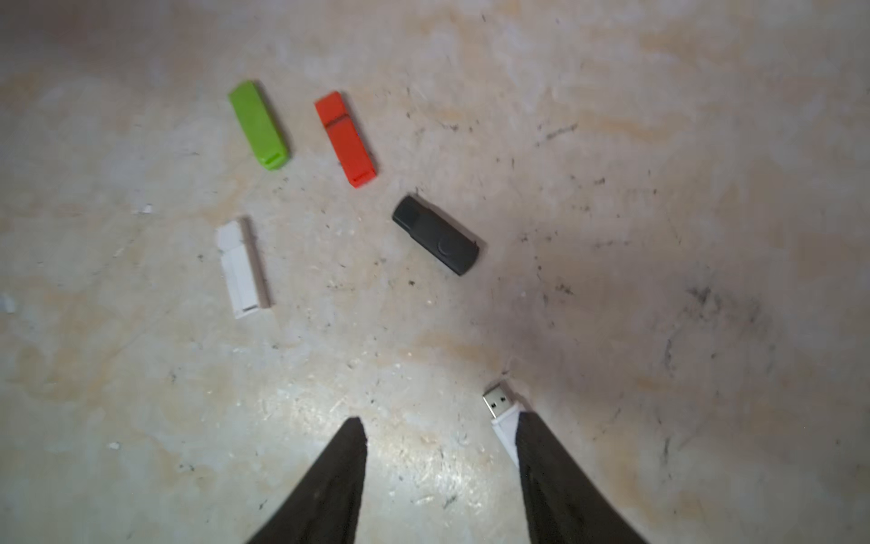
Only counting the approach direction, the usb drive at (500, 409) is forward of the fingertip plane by 51 mm.
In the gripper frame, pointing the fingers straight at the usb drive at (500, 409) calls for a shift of 32 mm to the right and 47 mm down.
